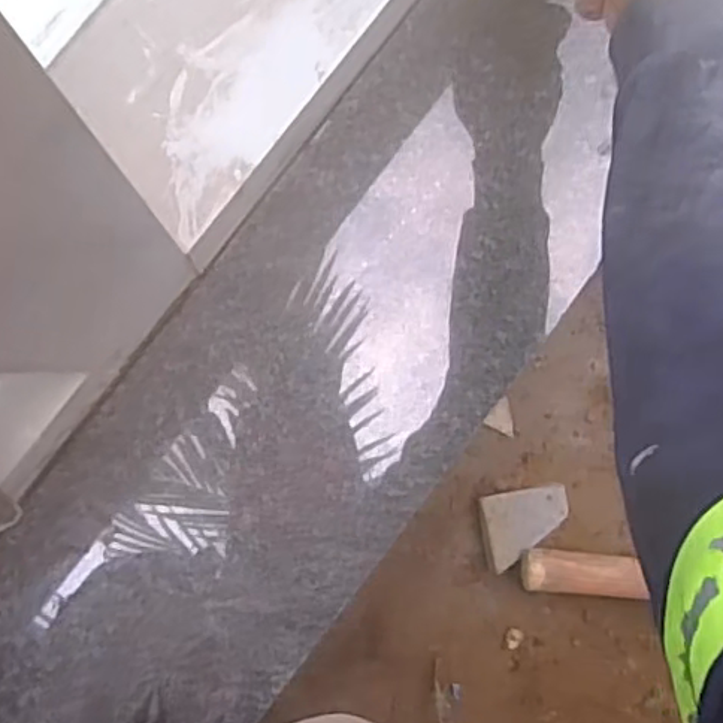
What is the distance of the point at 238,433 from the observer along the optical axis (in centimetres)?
52.5

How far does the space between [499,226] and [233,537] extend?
0.866 feet

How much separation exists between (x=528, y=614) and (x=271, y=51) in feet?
1.484

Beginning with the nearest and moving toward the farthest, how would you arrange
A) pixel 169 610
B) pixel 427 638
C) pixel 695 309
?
pixel 695 309, pixel 169 610, pixel 427 638

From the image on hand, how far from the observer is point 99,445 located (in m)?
0.516

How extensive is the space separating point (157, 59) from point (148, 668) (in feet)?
1.179

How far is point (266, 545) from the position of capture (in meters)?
0.521

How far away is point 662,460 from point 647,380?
0.040m

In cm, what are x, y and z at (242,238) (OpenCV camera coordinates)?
(-7.5, -7.8, 52.9)

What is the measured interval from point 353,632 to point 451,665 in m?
0.082

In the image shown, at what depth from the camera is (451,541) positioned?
650mm

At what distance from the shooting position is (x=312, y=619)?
0.526 metres

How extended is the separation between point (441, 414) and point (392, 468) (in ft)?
0.155

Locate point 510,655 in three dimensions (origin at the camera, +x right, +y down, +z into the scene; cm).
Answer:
(11.7, 23.0, 64.2)

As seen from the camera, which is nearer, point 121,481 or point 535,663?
point 121,481

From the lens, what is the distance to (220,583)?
51.9 cm

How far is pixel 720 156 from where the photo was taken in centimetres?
33.7

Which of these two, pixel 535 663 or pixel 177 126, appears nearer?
pixel 177 126

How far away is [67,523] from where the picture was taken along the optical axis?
515mm

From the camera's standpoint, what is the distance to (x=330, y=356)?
1.743 feet

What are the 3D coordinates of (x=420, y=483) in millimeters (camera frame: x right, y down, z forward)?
(39, 79, 536)

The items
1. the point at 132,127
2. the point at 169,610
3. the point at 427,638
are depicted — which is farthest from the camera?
the point at 427,638

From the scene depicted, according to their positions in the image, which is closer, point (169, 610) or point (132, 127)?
point (132, 127)
